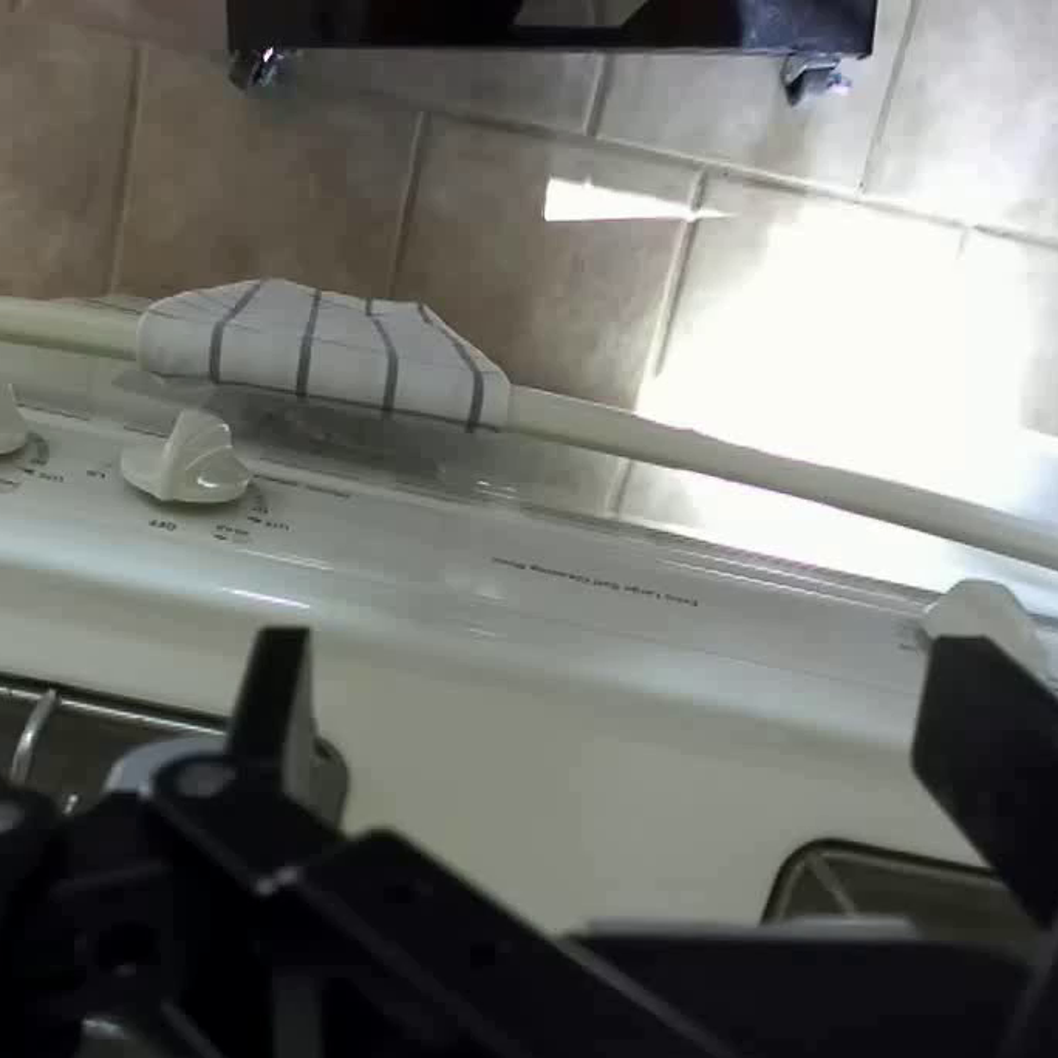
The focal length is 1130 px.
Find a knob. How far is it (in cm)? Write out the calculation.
Position in the image: (186, 469)
Endpoints: (148, 496), (230, 441)
Size in the image = √((230 - 148)² + (496 - 441)²) = 99 px
True size ≈ 4.1 cm
Depth = focal length × true size / size in the image = 1130 × 4.1 / 99 = 46.8 cm
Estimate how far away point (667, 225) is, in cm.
124.8
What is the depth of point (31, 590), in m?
0.405
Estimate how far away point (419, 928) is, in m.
0.087
